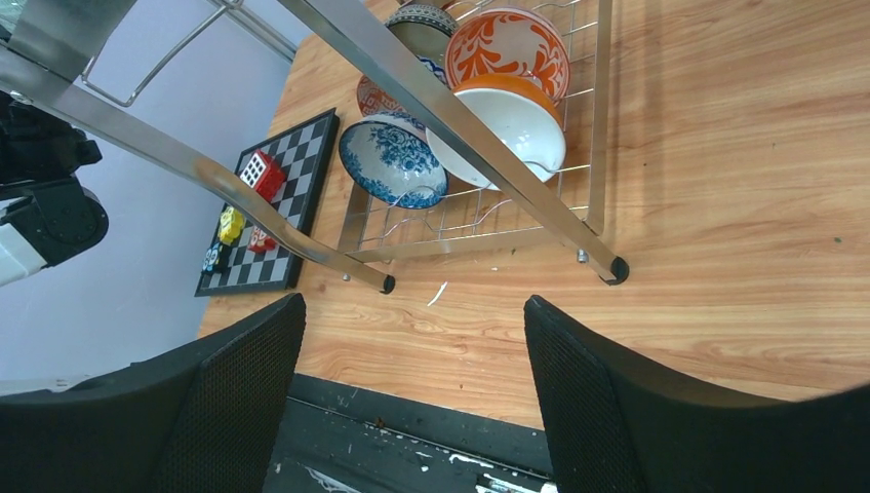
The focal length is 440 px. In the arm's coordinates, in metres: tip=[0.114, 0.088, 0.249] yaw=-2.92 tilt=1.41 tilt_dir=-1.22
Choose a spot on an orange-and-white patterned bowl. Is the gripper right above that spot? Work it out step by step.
Orange-and-white patterned bowl: at (506, 46)
Where the gripper would land: (632, 397)
Error right in the image ≈ -0.026 m
Error up in the image ≈ 0.313 m
Image right, in the arm's axes = (cos(yaw), sin(yaw)) = (cos(-2.92), sin(-2.92)) = (-0.976, -0.220)
Image up, in the arm's axes = (-sin(yaw), cos(yaw)) = (0.220, -0.976)
Move = error right × image right + error up × image up = -0.026 × (-0.976, -0.220) + 0.313 × (0.220, -0.976) = (0.094, -0.300) m
Goal = tip + move = (0.114, 0.088) + (0.094, -0.300) = (0.208, -0.212) m
Distance to move = √(0.094² + (-0.300)²) = 0.314 m
Lined up (within 0.02 m)? 0.314 ≥ 0.02, so no
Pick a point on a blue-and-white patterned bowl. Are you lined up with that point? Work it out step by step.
Blue-and-white patterned bowl: at (393, 164)
Where the gripper would land: (632, 397)
Error right in the image ≈ -0.185 m
Error up in the image ≈ 0.260 m
Image right, in the arm's axes = (cos(yaw), sin(yaw)) = (cos(-2.92), sin(-2.92)) = (-0.976, -0.220)
Image up, in the arm's axes = (-sin(yaw), cos(yaw)) = (0.220, -0.976)
Move = error right × image right + error up × image up = -0.185 × (-0.976, -0.220) + 0.260 × (0.220, -0.976) = (0.238, -0.213) m
Goal = tip + move = (0.114, 0.088) + (0.238, -0.213) = (0.352, -0.125) m
Distance to move = √(0.238² + (-0.213)²) = 0.319 m
Lined up (within 0.02 m)? 0.319 ≥ 0.02, so no
